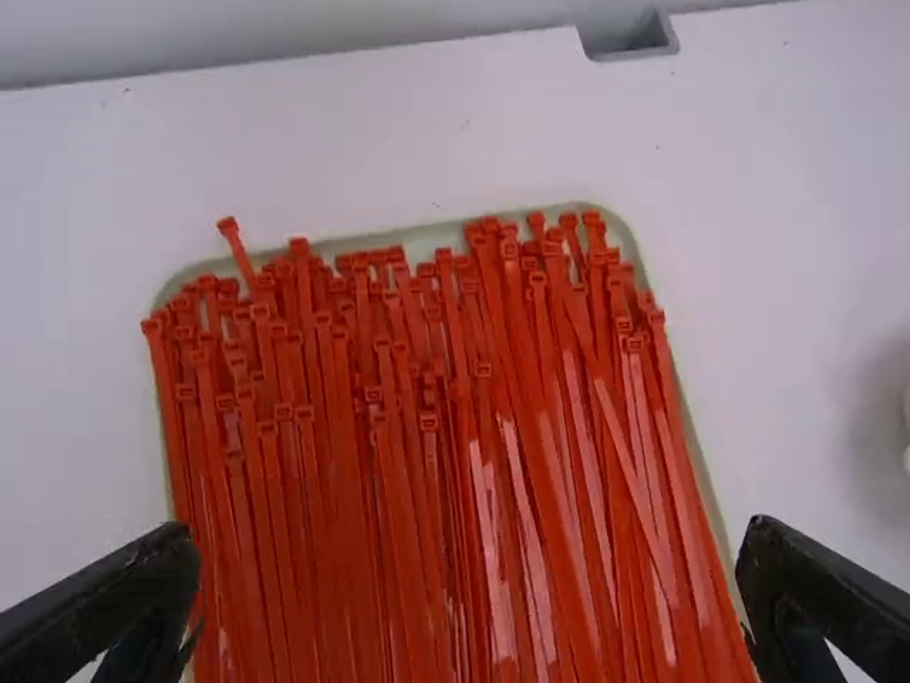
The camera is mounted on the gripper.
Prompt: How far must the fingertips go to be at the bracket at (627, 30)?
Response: 40.1 cm.

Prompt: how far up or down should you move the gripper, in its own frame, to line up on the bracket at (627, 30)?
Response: Up by 10.2 cm.

